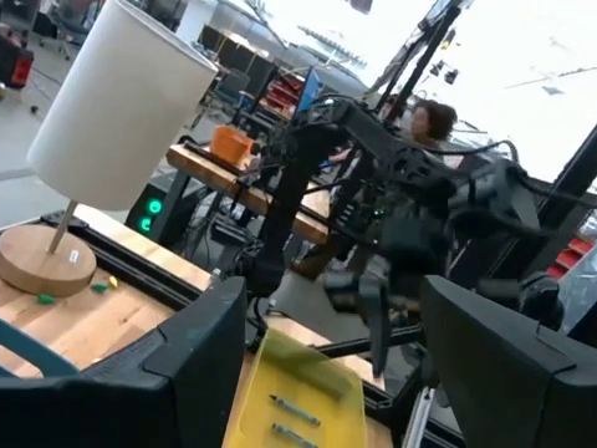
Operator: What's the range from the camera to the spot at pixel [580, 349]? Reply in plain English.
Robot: By my estimate, the spot at pixel [580, 349] is 6.5 centimeters from the camera.
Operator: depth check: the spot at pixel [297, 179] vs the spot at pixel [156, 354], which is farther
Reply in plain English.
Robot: Between the spot at pixel [297, 179] and the spot at pixel [156, 354], the one lying at greater depth is the spot at pixel [297, 179].
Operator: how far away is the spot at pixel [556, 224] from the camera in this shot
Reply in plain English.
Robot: The spot at pixel [556, 224] sits 62.2 centimeters from the camera.
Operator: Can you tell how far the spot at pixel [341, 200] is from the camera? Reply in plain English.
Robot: Relative to the camera, the spot at pixel [341, 200] sits at a depth of 204.9 centimeters.
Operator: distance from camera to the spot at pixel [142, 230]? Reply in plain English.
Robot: The spot at pixel [142, 230] sits 219.4 centimeters from the camera.
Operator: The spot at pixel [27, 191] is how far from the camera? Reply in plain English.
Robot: From the lens, the spot at pixel [27, 191] is about 254.4 centimeters away.
